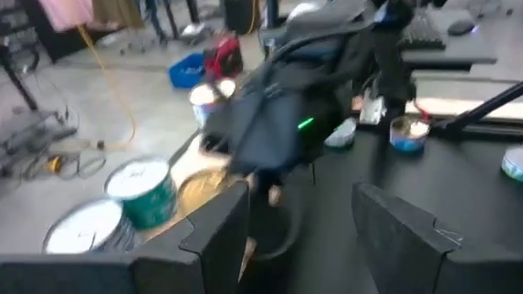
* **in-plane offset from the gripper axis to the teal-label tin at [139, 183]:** 19 centimetres to the left, 13 centimetres down.
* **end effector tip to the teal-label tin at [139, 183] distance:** 34 centimetres.
